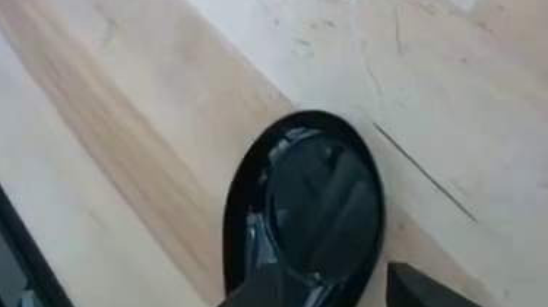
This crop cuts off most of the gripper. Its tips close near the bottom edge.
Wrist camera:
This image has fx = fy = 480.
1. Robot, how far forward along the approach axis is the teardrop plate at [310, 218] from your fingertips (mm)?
23 millimetres
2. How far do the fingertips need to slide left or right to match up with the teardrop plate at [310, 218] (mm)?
8 millimetres to the left
